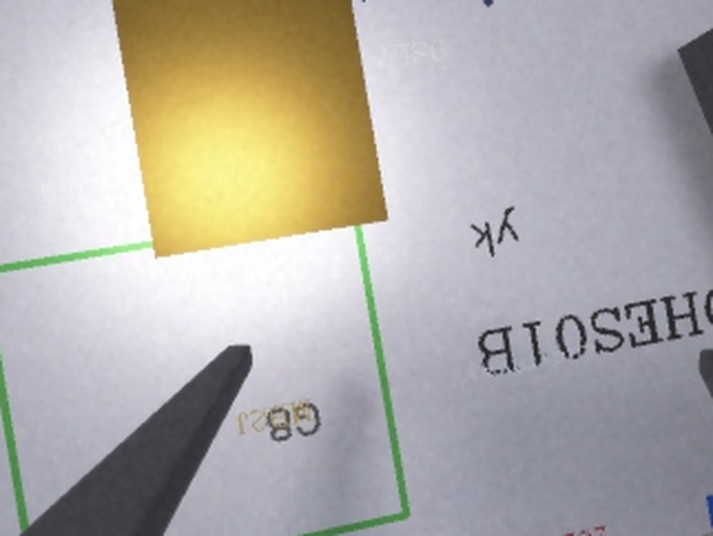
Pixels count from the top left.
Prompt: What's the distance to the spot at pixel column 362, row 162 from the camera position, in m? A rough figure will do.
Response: 0.31

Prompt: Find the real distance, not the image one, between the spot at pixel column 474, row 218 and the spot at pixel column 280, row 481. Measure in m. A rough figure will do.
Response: 0.12

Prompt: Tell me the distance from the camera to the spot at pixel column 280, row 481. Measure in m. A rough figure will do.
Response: 0.31

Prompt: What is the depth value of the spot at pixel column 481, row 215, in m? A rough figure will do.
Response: 0.31

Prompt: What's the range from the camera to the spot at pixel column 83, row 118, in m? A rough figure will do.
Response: 0.31

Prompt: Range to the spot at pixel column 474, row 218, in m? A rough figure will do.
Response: 0.31

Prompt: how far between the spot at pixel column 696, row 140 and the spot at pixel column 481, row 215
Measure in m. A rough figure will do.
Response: 0.09

